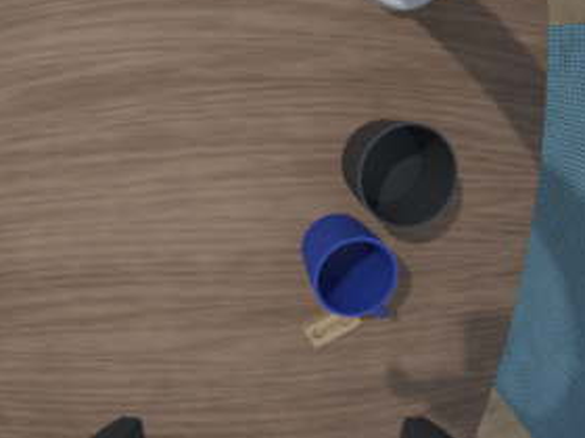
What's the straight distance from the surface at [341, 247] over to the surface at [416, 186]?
approximately 10.1 centimetres
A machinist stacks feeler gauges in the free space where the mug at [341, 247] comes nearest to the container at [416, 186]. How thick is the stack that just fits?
approximately 1.4 centimetres
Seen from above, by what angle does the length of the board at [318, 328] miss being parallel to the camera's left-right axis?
approximately 29°
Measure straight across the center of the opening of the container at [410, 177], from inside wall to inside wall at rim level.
approximately 9.1 centimetres
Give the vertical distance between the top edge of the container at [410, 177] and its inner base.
approximately 6.8 centimetres
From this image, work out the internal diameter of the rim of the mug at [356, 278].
approximately 7.2 centimetres
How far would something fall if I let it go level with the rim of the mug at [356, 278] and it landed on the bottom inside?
approximately 7.6 centimetres
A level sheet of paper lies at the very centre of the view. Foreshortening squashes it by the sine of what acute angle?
approximately 70°
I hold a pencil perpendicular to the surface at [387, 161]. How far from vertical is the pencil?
approximately 0°
